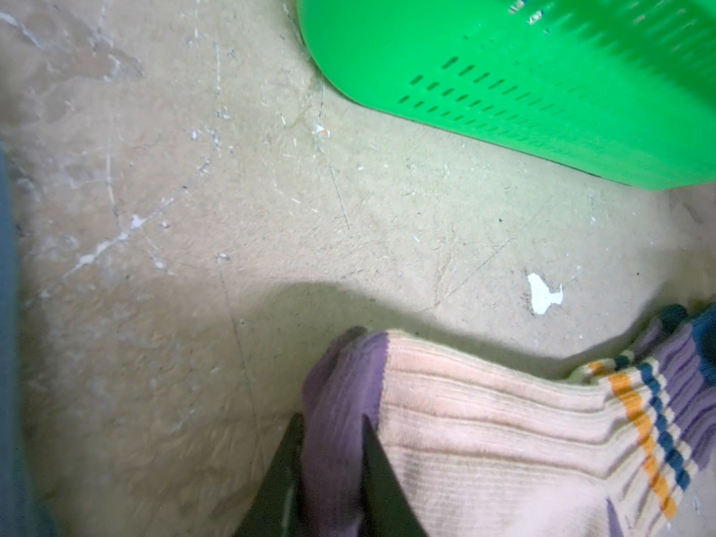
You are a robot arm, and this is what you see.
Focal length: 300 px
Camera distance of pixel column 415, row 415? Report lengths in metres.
0.106 metres

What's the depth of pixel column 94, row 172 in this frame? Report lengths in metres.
0.083 metres

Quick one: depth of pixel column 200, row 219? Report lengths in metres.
0.095 metres

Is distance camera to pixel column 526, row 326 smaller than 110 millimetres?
No

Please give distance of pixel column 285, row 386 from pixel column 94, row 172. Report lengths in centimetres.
8.5 centimetres

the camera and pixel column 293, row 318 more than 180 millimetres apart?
No

